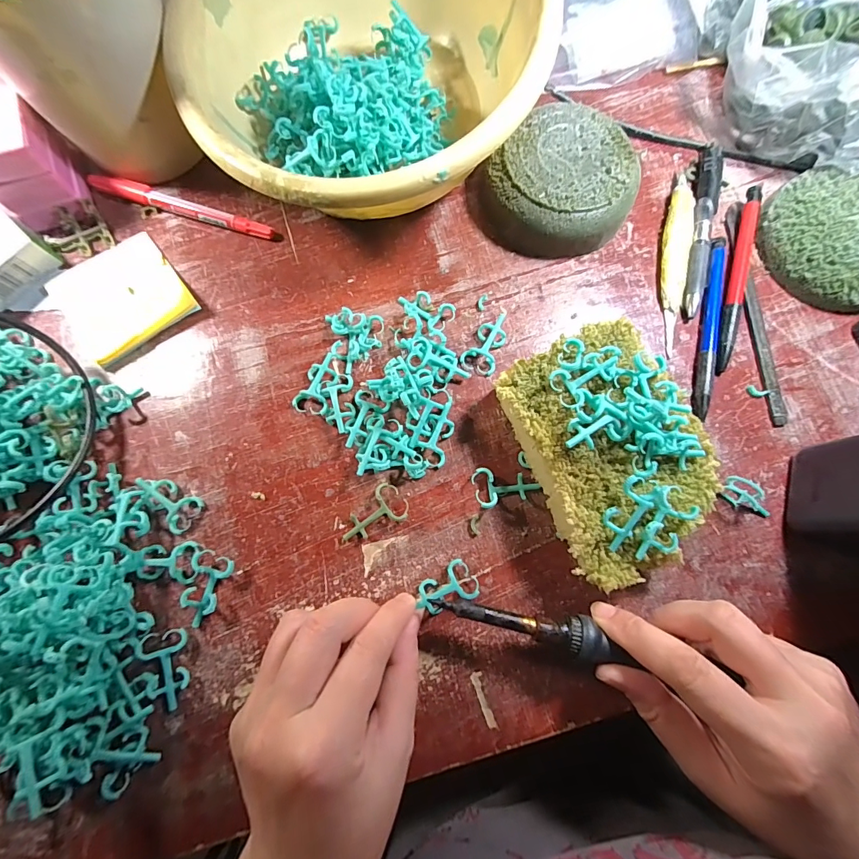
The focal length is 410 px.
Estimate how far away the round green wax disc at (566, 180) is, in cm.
28.9
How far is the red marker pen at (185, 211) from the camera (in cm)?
29.8
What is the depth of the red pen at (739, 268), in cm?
28.4
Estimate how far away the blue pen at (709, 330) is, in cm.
28.0
